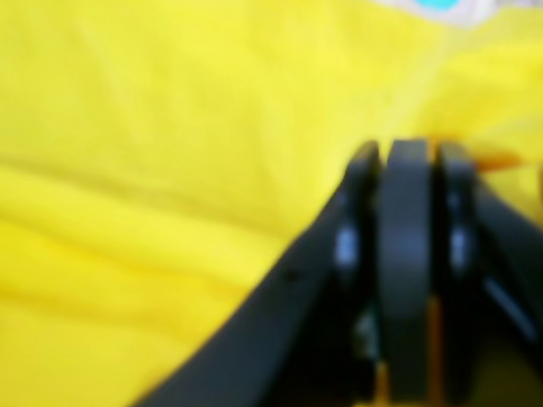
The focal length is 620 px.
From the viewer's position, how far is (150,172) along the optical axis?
0.168 meters

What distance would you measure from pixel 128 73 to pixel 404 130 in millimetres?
74

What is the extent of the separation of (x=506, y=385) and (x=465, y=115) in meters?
0.072

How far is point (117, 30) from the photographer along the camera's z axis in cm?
17.5

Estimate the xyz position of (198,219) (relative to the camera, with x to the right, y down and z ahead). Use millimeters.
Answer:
(-16, 4, 158)

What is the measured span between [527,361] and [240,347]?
35mm

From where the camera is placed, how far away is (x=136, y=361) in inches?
6.26

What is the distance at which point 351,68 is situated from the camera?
0.158m

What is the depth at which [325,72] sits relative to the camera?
0.524 feet

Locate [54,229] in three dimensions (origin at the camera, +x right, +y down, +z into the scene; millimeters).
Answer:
(-49, 7, 163)

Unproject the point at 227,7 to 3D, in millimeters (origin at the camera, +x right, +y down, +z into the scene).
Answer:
(-10, -51, 168)

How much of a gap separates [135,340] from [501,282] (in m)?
0.104

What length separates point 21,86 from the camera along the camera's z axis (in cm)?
18.1

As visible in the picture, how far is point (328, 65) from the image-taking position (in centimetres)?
16.0

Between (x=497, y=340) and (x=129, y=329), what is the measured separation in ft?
0.338

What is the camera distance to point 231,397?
0.066m

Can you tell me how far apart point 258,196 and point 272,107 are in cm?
2.3

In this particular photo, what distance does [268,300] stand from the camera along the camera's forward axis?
82 millimetres
